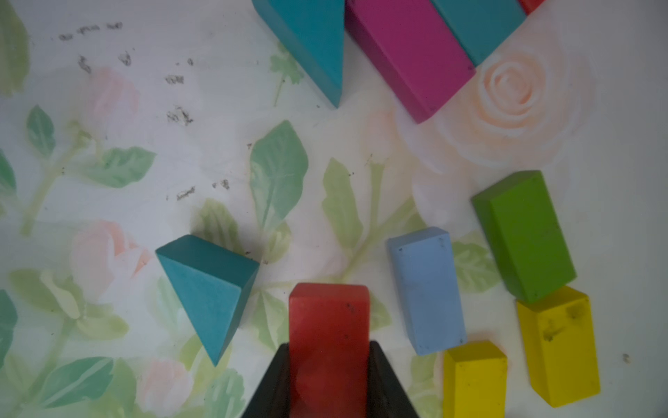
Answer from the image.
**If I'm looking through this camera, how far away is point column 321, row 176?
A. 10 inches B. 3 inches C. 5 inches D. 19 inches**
C

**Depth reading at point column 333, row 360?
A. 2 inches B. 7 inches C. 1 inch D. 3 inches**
D

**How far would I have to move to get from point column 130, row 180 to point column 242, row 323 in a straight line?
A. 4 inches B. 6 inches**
A

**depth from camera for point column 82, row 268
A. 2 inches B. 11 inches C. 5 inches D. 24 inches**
C

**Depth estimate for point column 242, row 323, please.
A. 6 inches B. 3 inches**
A

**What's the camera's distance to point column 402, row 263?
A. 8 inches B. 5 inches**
B

